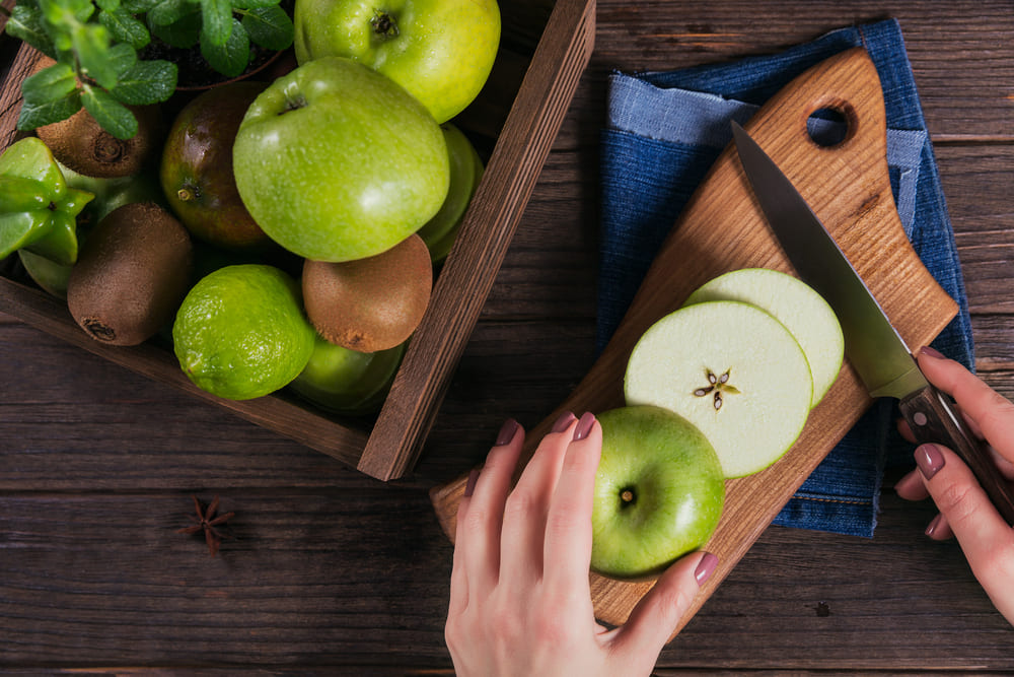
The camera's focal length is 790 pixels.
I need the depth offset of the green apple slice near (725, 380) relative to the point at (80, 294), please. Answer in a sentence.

The difference in camera distance, the green apple slice near (725, 380) minus the point at (80, 294), is 5.3 centimeters.

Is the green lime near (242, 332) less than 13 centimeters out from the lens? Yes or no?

No

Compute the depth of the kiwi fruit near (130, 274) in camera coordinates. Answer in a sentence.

The kiwi fruit near (130, 274) has a depth from the camera of 28.7 centimeters.

